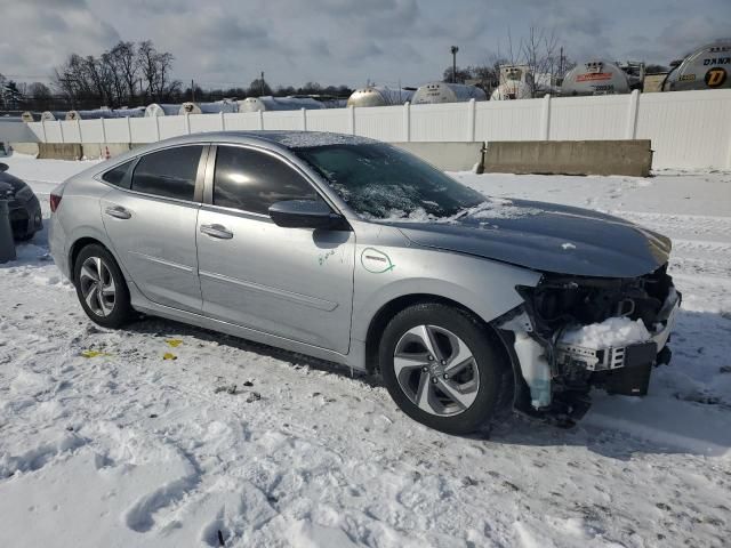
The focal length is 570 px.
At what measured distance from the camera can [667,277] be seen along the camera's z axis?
3566 millimetres

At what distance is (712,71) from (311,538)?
22.8 meters

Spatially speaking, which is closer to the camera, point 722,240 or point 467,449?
point 467,449

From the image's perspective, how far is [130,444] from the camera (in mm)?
3021

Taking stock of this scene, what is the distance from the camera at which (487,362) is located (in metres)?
2.92

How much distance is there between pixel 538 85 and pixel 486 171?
16530mm

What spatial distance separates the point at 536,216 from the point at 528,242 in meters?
0.78

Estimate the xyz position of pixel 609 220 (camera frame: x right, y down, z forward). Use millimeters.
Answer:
(1673, -364, 3914)

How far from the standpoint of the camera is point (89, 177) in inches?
192

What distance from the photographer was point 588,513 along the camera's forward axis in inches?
101

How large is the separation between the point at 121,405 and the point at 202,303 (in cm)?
90

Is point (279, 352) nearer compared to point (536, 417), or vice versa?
point (536, 417)

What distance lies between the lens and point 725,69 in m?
19.6

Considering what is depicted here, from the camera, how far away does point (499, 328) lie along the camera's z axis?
288 centimetres

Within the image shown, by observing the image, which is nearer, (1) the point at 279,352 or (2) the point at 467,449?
(2) the point at 467,449

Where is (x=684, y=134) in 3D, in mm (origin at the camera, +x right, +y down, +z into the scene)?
(9861, -4322, 17625)

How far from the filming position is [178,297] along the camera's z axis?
4215 mm

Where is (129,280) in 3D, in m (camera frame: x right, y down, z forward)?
(-1.87, 0.05, 4.52)

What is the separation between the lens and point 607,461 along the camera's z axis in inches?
117

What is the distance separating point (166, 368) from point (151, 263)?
81 cm

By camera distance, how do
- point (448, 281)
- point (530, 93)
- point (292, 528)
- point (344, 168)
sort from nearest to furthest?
point (292, 528) < point (448, 281) < point (344, 168) < point (530, 93)

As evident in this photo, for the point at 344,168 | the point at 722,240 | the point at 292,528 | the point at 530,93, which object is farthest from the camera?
the point at 530,93

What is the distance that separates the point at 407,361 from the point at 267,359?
142 cm
